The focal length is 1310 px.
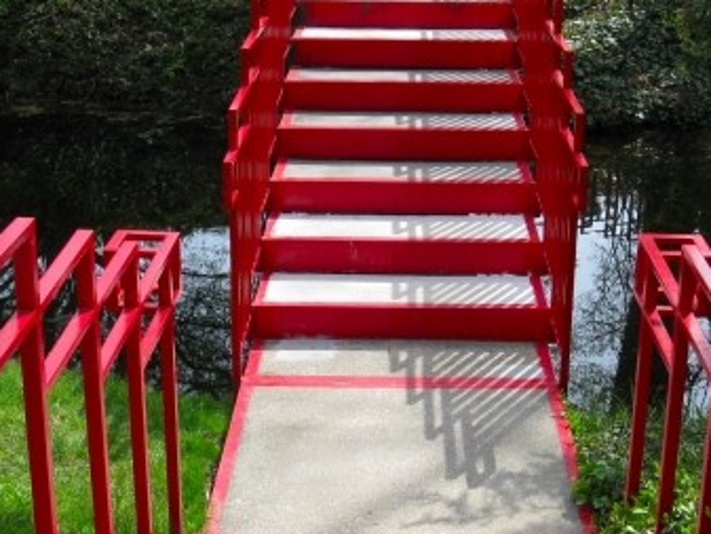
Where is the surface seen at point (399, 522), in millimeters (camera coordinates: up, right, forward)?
(-998, 173, 5129)

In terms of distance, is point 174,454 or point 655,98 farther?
point 655,98

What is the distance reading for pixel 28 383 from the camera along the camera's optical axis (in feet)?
9.88

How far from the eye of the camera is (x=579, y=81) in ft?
51.3

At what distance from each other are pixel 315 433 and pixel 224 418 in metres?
1.47

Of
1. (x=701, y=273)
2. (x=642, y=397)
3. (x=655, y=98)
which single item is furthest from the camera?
(x=655, y=98)

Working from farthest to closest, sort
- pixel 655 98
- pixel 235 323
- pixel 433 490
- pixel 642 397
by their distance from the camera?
pixel 655 98 → pixel 235 323 → pixel 433 490 → pixel 642 397

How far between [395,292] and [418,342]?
13.3 inches

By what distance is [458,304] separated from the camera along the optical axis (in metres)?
6.82

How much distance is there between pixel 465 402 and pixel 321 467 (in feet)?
3.09

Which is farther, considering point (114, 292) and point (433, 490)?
point (433, 490)

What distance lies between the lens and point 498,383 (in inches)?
250

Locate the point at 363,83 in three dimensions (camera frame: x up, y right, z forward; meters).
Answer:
(1.15, 0.05, 8.26)

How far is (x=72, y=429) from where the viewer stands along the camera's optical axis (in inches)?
261

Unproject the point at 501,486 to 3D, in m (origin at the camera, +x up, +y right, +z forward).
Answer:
(-0.90, 0.60, 5.39)

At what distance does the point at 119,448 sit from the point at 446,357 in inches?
65.8

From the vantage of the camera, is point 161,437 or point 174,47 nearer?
point 161,437

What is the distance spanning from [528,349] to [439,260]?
79 centimetres

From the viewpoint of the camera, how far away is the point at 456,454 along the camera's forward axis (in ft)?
18.5

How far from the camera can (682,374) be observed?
390 centimetres

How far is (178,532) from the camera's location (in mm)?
4943

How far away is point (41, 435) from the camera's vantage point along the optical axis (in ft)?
9.96

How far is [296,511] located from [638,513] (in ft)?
4.61
